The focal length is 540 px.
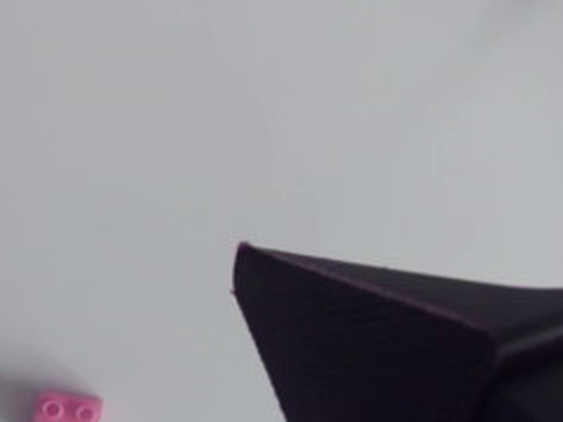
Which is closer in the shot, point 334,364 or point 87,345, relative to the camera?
point 334,364

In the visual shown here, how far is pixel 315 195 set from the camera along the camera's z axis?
33.1 centimetres

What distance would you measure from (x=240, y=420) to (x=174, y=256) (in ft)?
0.326

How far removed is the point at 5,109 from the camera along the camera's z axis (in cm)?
28.0

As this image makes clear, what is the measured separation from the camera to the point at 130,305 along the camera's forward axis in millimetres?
274

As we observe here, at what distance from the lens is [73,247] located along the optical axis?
27.2cm

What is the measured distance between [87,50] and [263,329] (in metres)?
0.261

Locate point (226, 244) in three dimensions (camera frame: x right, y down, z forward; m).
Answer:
(-0.031, 0.019, 0.302)

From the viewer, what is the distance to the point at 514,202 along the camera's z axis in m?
0.389

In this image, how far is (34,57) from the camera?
29.6 cm

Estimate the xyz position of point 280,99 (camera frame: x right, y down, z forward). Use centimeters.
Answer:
(0.0, -7.1, 34.4)

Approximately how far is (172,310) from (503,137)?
28.9cm

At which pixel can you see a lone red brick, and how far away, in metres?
(66,420), 0.230 metres

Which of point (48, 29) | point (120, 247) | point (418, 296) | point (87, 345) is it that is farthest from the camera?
point (48, 29)

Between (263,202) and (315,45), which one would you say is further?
(315,45)

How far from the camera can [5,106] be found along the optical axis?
0.280 m

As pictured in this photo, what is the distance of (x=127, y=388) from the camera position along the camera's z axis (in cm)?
26.1

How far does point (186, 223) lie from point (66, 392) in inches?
4.47
